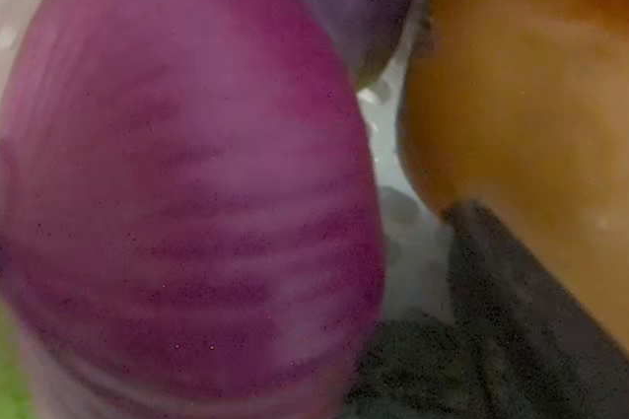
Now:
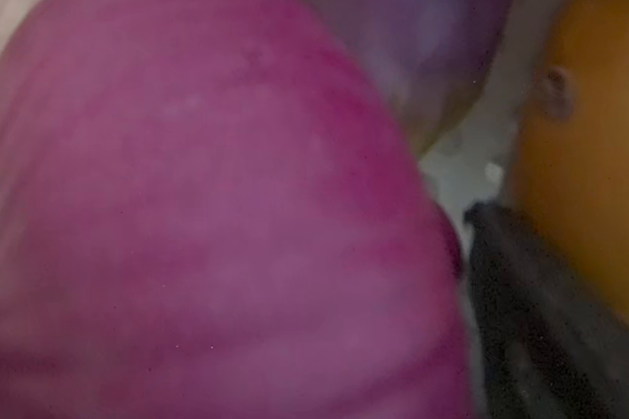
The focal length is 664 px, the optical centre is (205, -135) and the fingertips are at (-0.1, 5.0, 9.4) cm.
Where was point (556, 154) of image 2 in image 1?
[427, 80]
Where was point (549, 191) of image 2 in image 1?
[426, 105]
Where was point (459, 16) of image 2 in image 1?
out of view
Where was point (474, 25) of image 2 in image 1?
out of view
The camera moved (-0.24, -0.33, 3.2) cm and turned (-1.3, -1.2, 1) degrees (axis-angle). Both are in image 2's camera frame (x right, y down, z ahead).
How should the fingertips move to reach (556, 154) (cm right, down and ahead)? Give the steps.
Same point in image 1: (427, 80)
Lens distortion: small
With the camera's turn undone = (427, 80) rotated by (1.3, 1.2, -1) degrees = (445, 61)
Disparity in x = 445 − 556 = -111 px
Pixels from centre = 445 − 205 = 240 px
Depth = (focal length × move right − pixels from centre × move ahead) / disparity = (664 × (-0.24) − 240 × 3.2) / (-111) = (-159.36 − 768) / (-111) = -927.36 / (-111) = 8.4 cm
Right of the camera ≈ 4.4 cm
Down from the camera ≈ 3.4 cm
From the fingertips = (right, down, depth) − fingertips = (4.4, 3.4, 8.4) − (-0.1, 5.0, 9.4) = (4.5, -1.6, -1.0) cm
Is that point where the fingertips would close? no
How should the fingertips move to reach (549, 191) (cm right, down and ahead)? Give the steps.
Same point in image 1: (426, 105)
Lens distortion: small
With the camera's turn undone = (426, 105) rotated by (1.3, 1.2, -1) degrees = (444, 86)
Disparity in x = 444 − 549 = -105 px
Pixels from centre = 444 − 205 = 239 px
Depth = (focal length × move right − pixels from centre × move ahead) / disparity = (664 × (-0.24) − 239 × 3.2) / (-105) = (-159.36 − 764.8) / (-105) = -924.16 / (-105) = 8.8 cm
Right of the camera ≈ 4.6 cm
Down from the camera ≈ 4.1 cm
From the fingertips = (right, down, depth) − fingertips = (4.6, 4.1, 8.8) − (-0.1, 5.0, 9.4) = (4.7, -0.9, -0.6) cm
Is that point where the fingertips would close? maybe
